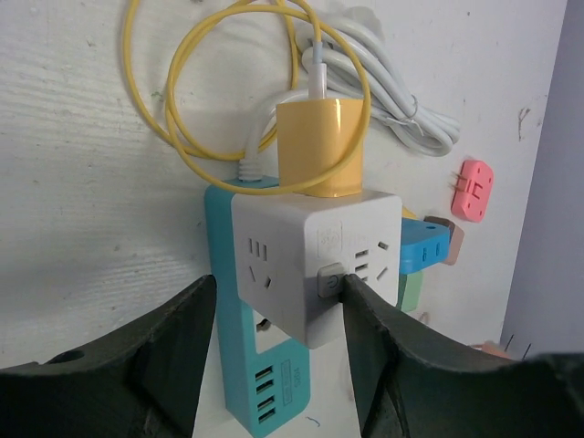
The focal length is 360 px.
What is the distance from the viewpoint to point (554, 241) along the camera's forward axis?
58.2cm

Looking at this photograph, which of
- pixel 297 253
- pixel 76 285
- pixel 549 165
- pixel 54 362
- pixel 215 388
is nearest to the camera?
pixel 54 362

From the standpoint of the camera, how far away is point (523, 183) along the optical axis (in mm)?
526

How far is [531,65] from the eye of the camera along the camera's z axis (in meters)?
0.46

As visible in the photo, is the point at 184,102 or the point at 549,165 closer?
the point at 184,102

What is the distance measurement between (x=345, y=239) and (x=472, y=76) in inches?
12.41

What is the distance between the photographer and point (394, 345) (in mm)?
80

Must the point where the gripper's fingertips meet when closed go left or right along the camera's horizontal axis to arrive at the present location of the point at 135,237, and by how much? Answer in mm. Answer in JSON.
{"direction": "left", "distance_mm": 72}

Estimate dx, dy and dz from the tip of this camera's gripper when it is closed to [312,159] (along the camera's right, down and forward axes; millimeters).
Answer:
(14, -50, 0)

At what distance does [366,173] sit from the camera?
0.916ft

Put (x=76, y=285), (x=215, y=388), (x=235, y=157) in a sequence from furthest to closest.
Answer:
1. (x=215, y=388)
2. (x=235, y=157)
3. (x=76, y=285)

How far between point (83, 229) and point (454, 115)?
1.107ft

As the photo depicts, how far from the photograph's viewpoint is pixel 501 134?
437 mm

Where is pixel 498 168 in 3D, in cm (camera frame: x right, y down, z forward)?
(25.7, -6.9, 45.2)

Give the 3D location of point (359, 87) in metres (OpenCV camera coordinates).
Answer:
(0.039, -0.086, 0.227)

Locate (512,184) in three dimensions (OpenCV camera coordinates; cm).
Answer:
(30.2, -5.2, 49.7)

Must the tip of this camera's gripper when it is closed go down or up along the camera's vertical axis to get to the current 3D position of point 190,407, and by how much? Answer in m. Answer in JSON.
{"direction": "down", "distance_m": 0.033}

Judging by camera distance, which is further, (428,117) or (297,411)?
(428,117)

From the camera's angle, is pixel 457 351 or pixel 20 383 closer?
pixel 20 383

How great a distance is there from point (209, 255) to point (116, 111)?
88 millimetres

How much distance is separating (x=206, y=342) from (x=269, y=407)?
10.6 cm

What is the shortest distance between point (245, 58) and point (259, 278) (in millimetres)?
121

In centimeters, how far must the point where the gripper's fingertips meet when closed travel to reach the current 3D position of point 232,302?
5.6

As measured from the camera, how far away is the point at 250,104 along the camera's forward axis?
0.20m

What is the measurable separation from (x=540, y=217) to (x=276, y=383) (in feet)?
1.90

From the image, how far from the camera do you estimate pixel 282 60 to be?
8.28 inches

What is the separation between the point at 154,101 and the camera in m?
0.17
